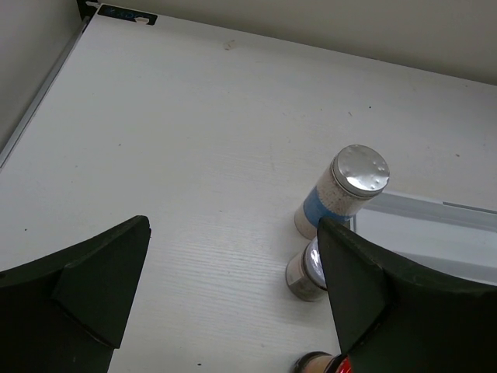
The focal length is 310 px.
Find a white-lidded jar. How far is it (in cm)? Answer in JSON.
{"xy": [356, 176], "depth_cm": 30.2}
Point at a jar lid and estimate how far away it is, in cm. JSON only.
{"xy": [313, 267], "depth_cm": 31.2}
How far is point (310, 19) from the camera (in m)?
0.593
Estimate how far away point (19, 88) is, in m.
0.482
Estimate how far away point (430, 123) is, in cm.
56.8
